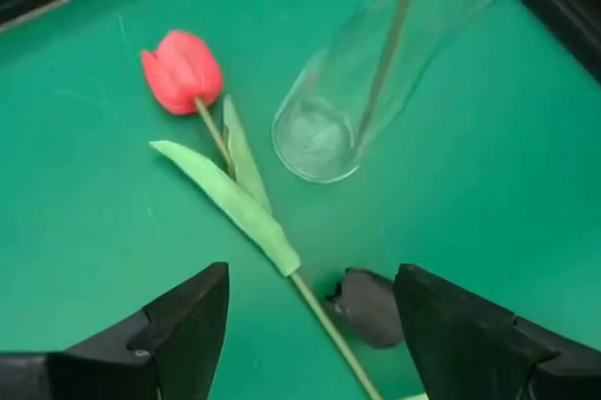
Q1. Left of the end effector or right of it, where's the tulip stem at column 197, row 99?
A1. left

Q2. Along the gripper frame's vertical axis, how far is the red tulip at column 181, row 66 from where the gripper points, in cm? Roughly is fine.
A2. up: 6 cm

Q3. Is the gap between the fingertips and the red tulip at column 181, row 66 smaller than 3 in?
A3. no

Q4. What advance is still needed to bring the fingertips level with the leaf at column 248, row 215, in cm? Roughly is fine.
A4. approximately 10 cm

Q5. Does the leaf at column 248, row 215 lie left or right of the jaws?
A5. left

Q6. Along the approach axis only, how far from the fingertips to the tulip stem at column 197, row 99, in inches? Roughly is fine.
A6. approximately 5 in

